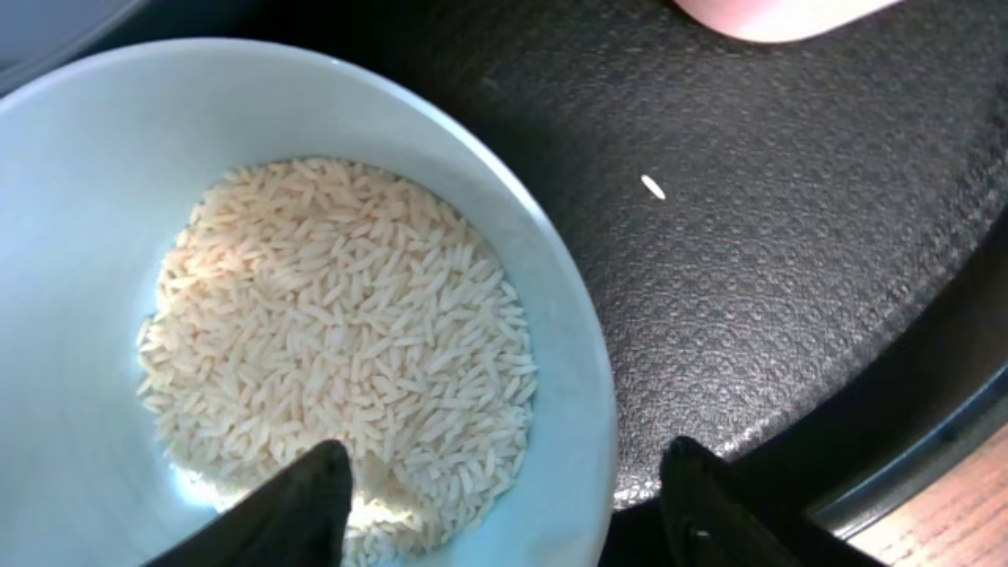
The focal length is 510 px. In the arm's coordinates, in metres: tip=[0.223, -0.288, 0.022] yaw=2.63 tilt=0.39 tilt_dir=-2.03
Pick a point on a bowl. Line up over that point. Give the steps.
Bowl: pixel (128, 128)
Spot straight below the gripper: (505, 432)
Offset right in the image ~ -0.064 m
Offset up in the image ~ 0.059 m
Image right, in the arm's axes = (cos(yaw), sin(yaw)) = (cos(2.63), sin(2.63)) = (-0.872, 0.490)
Image up, in the arm's axes = (-sin(yaw), cos(yaw)) = (-0.490, -0.872)
Move = offset right * image right + offset up * image up = -0.064 * (-0.872, 0.490) + 0.059 * (-0.490, -0.872) = (0.027, -0.083) m
New position = tip + move = (0.223, -0.288) + (0.027, -0.083) = (0.250, -0.371) m
Length of the move = sqrt(0.027**2 + (-0.083)**2) = 0.087 m
Lined up to begin with (within 0.02 m)? 0.087 >= 0.02, so no
